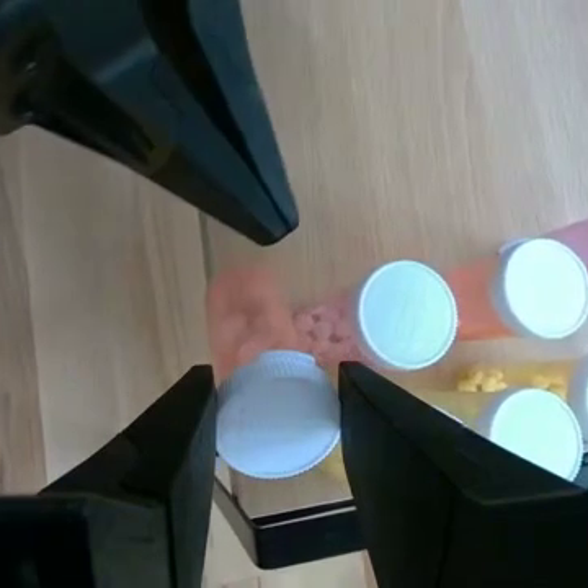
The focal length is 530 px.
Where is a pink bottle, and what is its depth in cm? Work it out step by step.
Position in the image: (381, 325)
Edges: (359, 287), (400, 370)
Span in pixels = √((400 - 359)² + (370 - 287)²) = 93 px
Real span ≈ 2.2 cm
Depth = focal length × real span / span in pixels = 530 × 2.2 / 93 = 12.5 cm
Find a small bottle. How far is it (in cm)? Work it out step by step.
Position in the image: (523, 286)
Edges: (517, 242), (517, 335)
Span in pixels = 335 - 242 = 93 px
Real span ≈ 2.4 cm
Depth = focal length × real span / span in pixels = 530 × 2.4 / 93 = 13.7 cm
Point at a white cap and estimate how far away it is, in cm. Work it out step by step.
Position in the image: (280, 405)
Edges: (278, 351), (278, 477)
Span in pixels = 477 - 351 = 126 px
Real span ≈ 2.6 cm
Depth = focal length × real span / span in pixels = 530 × 2.6 / 126 = 10.9 cm
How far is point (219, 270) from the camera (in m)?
0.182
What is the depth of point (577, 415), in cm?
13.3
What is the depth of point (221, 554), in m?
0.305
